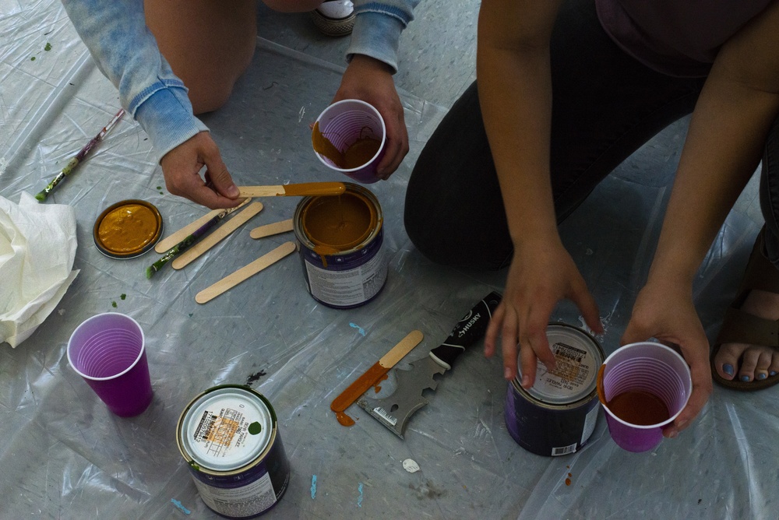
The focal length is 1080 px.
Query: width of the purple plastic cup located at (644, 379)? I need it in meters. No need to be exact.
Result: About 0.1 m.
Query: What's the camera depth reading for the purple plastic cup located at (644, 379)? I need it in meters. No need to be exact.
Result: About 1.1 m.
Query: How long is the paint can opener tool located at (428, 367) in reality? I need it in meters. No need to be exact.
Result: About 0.2 m.
